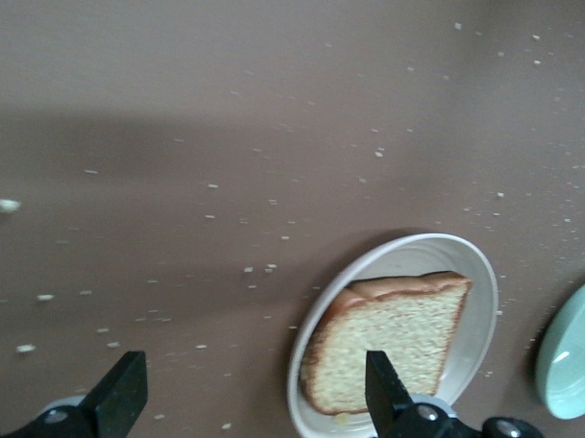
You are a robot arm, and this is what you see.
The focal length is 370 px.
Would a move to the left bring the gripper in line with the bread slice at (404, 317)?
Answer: No
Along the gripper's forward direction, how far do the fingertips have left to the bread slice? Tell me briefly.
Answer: Roughly 5 inches ahead of the tips.
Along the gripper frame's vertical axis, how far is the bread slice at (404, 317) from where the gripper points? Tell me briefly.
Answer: Move the gripper 1 inch down.
